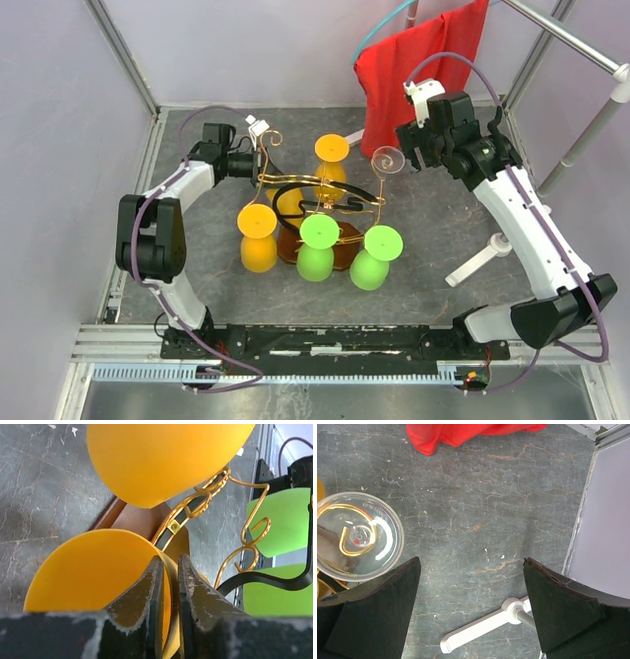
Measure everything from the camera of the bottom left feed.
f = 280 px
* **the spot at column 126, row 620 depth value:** 7.0cm
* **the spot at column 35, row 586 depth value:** 15.4cm
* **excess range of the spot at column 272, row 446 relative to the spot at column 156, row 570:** 63.9cm
